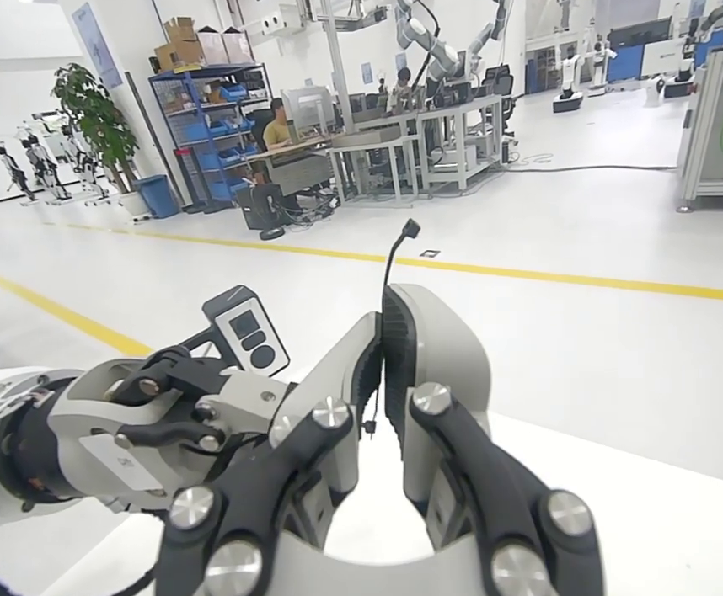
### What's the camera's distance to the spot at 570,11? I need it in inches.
212.0 inches.

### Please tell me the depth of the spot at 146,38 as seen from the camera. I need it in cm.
444.9 centimetres.

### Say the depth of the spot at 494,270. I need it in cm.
226.2 centimetres.

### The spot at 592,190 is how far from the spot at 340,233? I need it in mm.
2223 millimetres.

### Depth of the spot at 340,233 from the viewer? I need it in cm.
345.0 centimetres.

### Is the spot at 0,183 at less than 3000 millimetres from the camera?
Nope.

